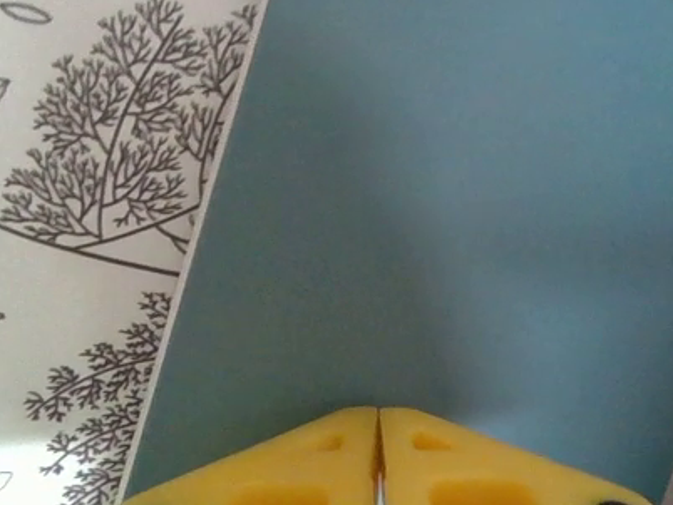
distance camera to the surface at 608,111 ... 0.10 meters
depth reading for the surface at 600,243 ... 0.11 meters
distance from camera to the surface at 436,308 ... 0.10 meters
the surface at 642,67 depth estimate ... 0.10 meters
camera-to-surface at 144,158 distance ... 0.09 meters
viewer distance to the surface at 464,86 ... 0.09 meters
